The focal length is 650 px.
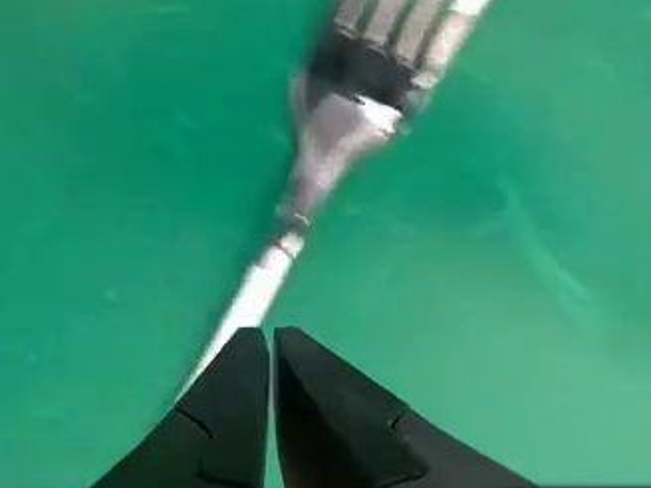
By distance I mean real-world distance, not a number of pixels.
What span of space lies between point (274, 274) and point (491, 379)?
0.056m

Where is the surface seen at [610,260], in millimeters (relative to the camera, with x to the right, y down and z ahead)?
(60, 4, 151)

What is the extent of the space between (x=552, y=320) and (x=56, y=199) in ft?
0.380

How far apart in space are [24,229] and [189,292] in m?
0.042

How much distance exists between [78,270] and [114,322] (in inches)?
0.60

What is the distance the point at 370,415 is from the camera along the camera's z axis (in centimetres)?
7.4

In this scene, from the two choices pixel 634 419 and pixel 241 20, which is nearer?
pixel 241 20

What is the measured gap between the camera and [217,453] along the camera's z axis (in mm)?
64

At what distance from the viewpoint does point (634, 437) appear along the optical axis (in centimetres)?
16.4

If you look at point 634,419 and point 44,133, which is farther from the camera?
point 634,419

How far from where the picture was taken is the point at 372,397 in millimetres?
79

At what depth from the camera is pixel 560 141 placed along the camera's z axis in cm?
14.3

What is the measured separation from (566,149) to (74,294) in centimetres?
11.4

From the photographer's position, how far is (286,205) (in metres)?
0.144

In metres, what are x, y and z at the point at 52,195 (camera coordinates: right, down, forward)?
(-0.063, -0.011, 0.141)

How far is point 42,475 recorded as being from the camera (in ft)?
0.526

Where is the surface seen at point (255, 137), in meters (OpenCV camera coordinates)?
(-0.016, -0.023, 0.139)

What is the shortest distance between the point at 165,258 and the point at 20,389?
5.3 cm

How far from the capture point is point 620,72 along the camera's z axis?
5.52 inches

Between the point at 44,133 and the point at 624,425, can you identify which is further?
the point at 624,425

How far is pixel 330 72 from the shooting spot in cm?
13.7
